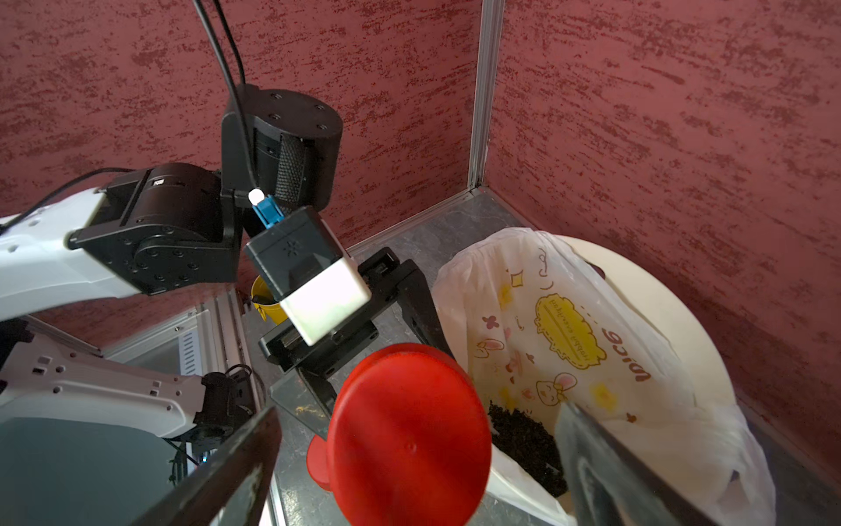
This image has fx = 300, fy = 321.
<question>Is the bag @ (547, 340) located left or right of the gripper in the camera view?</question>
<answer>right</answer>
<question>How does the bag @ (547, 340) compare with the red lid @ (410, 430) in distance from the camera? Answer farther or closer.</question>
<answer>farther</answer>
<question>In the photo, does the bag @ (547, 340) lie right or left of the red lid?</question>
<answer>right</answer>
